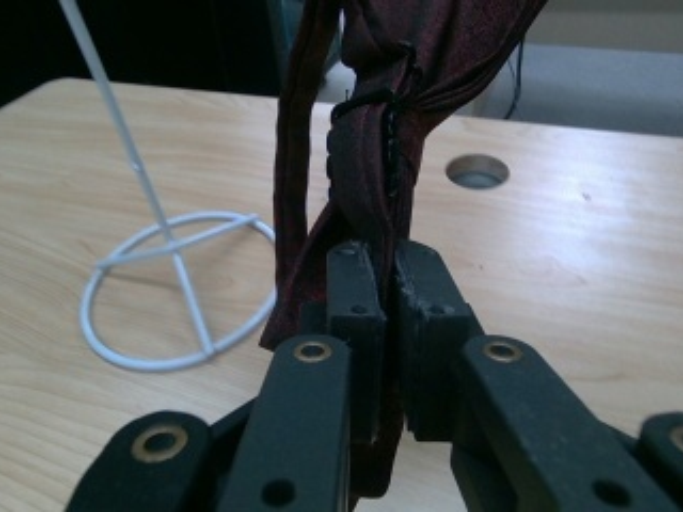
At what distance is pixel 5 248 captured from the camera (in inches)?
13.97

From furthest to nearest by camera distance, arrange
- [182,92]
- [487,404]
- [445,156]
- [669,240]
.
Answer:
[182,92], [445,156], [669,240], [487,404]

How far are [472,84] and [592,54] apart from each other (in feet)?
7.426

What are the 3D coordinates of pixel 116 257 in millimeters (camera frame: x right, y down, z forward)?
(-153, 1, 314)

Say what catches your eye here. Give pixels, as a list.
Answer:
- bow tie [376, 118]

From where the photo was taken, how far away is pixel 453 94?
4.29 inches

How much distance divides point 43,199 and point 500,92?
156.5 cm

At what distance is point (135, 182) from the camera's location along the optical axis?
1.317 ft

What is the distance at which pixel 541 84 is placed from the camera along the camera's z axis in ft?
5.972

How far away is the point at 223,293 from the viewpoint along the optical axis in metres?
0.297

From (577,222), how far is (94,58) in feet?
0.993

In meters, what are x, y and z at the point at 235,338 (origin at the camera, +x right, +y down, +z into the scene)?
(-0.061, 0.048, 0.268)

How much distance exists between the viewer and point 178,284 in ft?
1.006

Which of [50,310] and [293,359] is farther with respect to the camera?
[50,310]

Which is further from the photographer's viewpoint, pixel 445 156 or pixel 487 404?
pixel 445 156

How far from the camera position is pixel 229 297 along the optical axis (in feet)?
0.966

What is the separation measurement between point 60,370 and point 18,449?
0.046 m

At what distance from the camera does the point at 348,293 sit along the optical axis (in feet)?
0.275
